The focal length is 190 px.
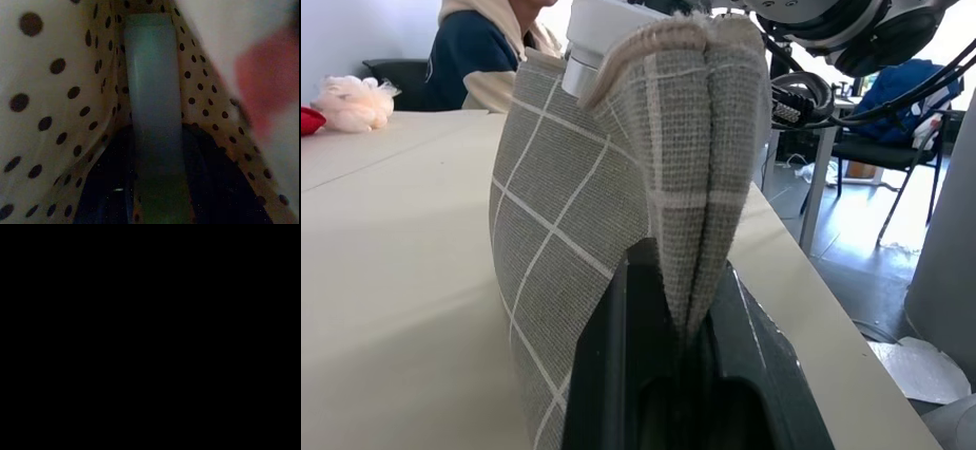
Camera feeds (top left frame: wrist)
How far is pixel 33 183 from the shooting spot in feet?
0.207

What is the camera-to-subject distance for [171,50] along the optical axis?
87mm

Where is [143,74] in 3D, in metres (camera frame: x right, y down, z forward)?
(-0.002, -0.018, 0.087)

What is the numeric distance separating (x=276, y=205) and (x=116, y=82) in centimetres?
9.8

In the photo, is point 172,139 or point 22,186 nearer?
point 22,186

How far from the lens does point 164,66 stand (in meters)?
0.087

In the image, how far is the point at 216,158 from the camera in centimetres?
7.0

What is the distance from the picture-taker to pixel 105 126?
3.14 inches

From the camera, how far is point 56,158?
0.225 ft

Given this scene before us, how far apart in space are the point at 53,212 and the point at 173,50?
8.6 cm

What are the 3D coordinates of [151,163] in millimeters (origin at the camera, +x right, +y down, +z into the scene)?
(3, 26, 93)

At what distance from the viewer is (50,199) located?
0.232ft

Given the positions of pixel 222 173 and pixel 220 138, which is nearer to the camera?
pixel 222 173

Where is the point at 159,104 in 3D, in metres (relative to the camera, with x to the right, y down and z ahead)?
(0.006, -0.004, 0.089)

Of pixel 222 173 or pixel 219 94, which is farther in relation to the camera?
pixel 219 94

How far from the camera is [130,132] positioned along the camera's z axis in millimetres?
90

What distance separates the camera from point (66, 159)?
7.3 centimetres

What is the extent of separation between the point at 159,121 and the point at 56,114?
0.047m
